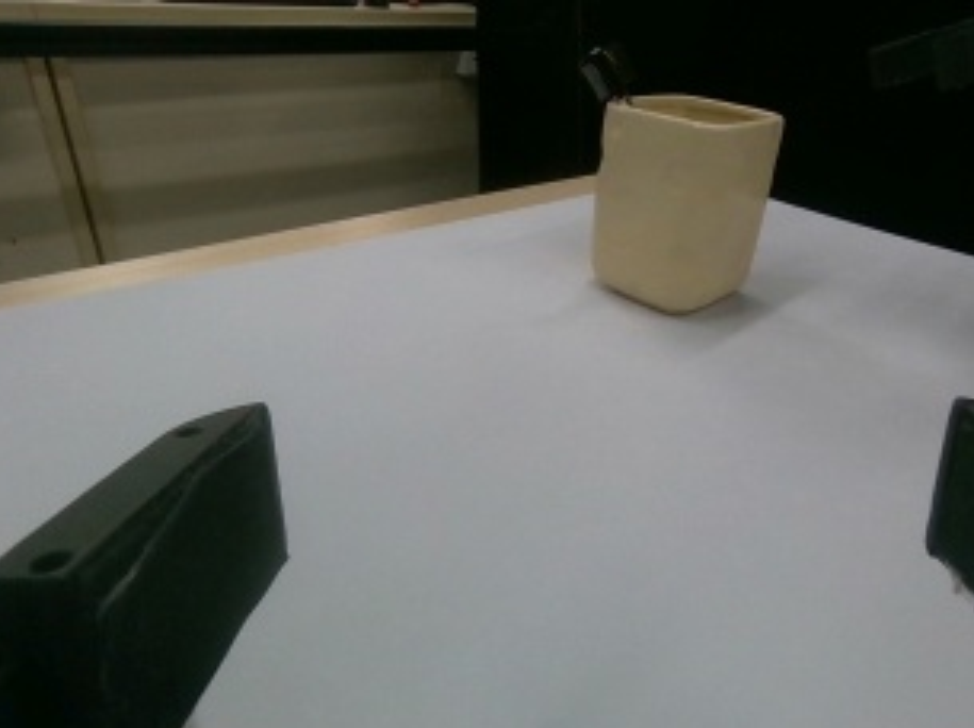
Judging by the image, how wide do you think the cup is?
I'd put it at 9.8 centimetres.

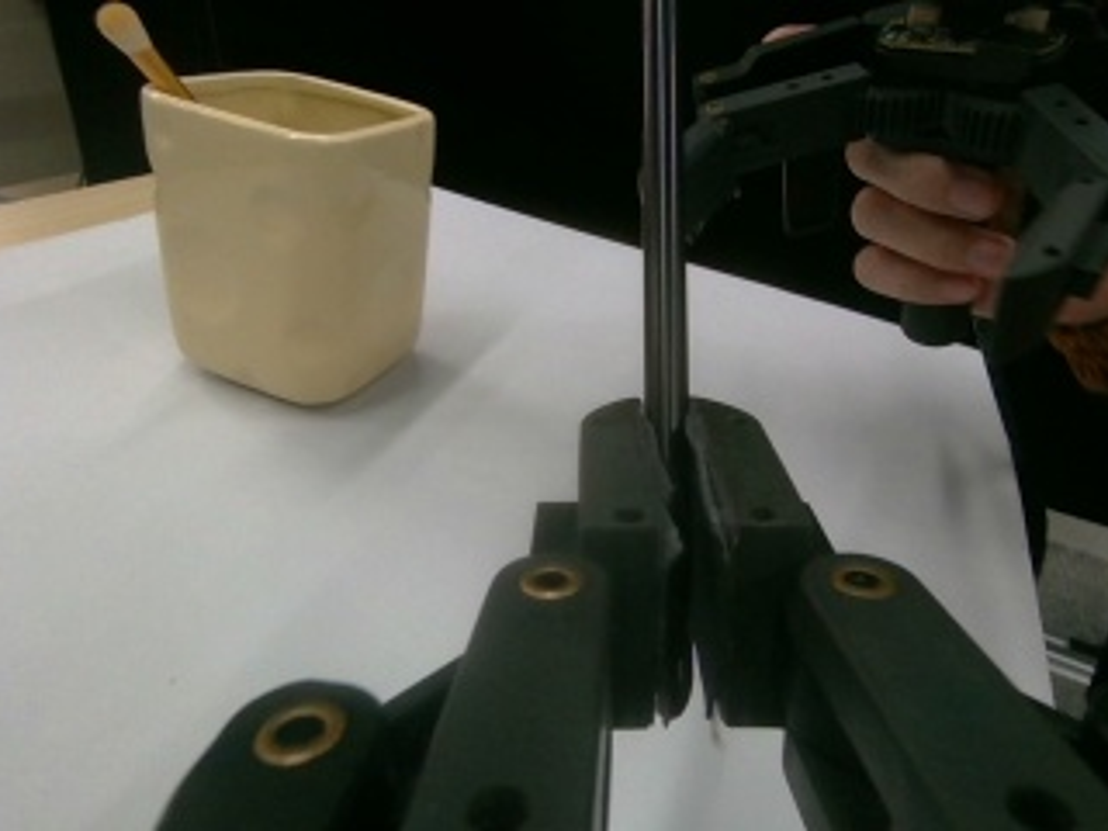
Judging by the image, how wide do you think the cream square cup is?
I'd put it at 9.7 centimetres.

